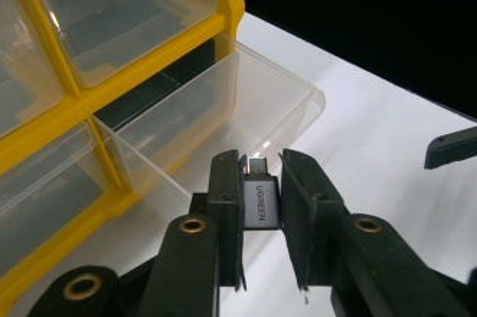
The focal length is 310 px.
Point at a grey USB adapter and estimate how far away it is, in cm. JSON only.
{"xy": [260, 182], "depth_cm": 9.2}
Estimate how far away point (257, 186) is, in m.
0.092
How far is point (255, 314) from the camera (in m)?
0.222
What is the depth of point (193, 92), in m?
0.223
